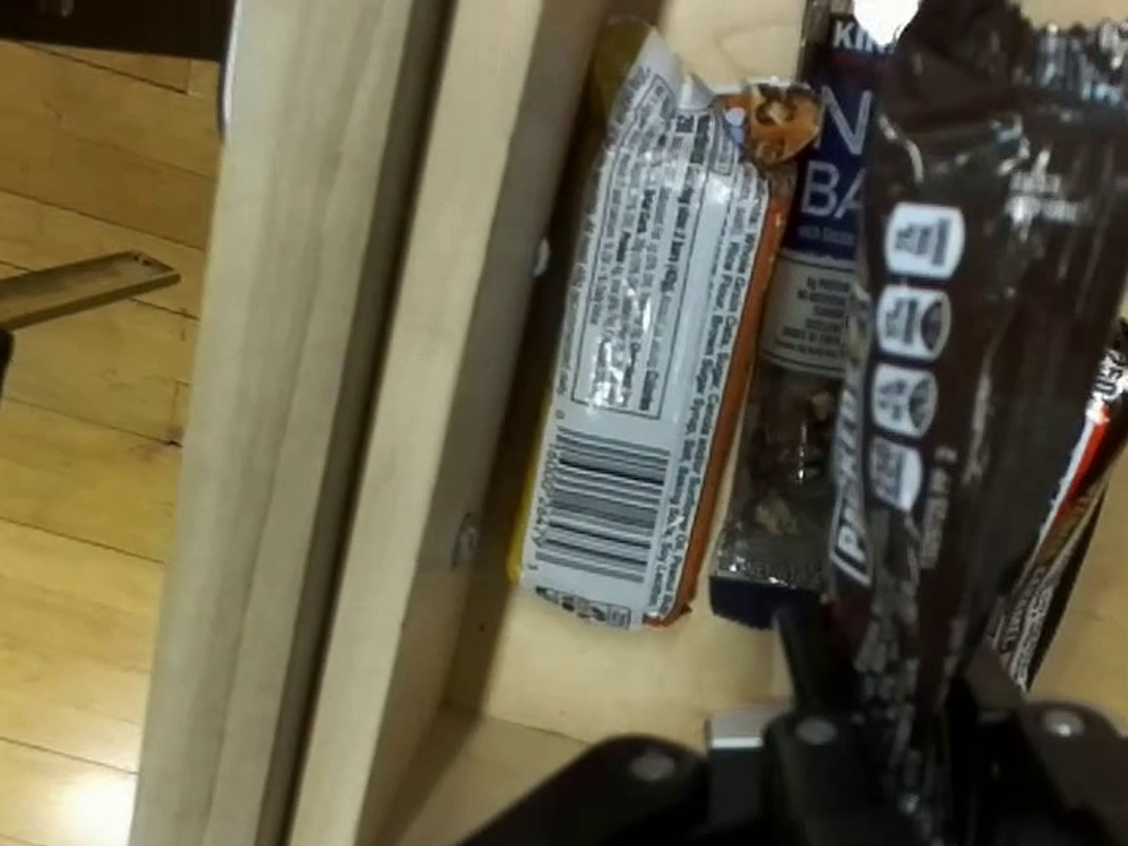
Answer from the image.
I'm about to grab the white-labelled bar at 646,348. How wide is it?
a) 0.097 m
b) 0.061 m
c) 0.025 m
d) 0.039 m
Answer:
d
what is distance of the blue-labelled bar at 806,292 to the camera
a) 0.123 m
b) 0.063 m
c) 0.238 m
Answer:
c
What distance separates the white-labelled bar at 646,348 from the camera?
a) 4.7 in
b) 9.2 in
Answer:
b
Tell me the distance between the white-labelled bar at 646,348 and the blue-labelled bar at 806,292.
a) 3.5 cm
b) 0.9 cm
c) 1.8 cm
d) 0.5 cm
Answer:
a
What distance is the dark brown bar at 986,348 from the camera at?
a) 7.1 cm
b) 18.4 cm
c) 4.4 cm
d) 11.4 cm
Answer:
d
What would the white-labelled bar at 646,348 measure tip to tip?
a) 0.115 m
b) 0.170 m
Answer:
a
